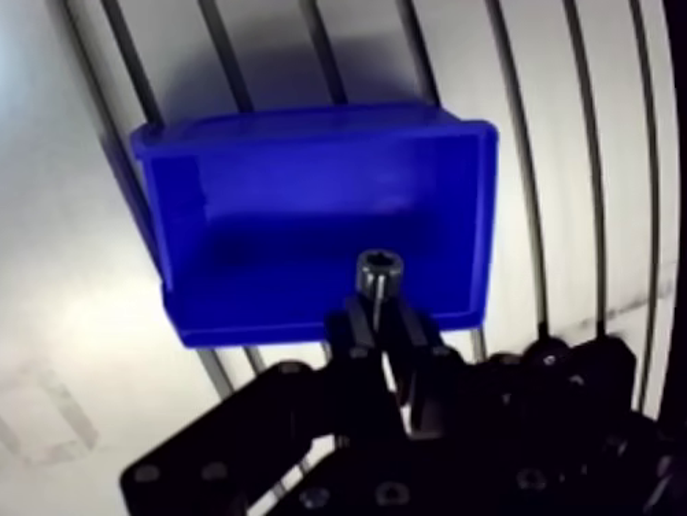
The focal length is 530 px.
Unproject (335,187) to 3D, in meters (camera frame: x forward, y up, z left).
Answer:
(0.297, 0.040, 0.004)

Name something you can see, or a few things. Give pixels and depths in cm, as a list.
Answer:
- blue bin (280,206): 29.9 cm
- slotted table (6,261): 28.5 cm

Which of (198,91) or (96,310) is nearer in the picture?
(198,91)

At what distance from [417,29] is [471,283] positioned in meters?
0.140

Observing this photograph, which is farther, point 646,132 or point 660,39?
point 646,132

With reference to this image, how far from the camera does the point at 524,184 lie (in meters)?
0.315

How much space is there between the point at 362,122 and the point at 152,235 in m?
0.147

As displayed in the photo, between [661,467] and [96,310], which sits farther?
[96,310]

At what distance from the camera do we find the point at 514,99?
0.292 metres

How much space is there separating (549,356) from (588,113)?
171 millimetres

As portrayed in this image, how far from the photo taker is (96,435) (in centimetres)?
35.3

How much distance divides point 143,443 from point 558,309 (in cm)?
32.1

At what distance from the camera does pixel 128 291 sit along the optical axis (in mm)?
304

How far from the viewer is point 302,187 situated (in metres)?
0.295

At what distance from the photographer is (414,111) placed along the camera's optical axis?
25.4 cm

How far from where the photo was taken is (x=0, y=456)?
35.7 centimetres

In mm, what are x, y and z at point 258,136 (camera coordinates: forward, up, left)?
(223, 53, 36)

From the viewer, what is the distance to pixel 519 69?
0.912 feet
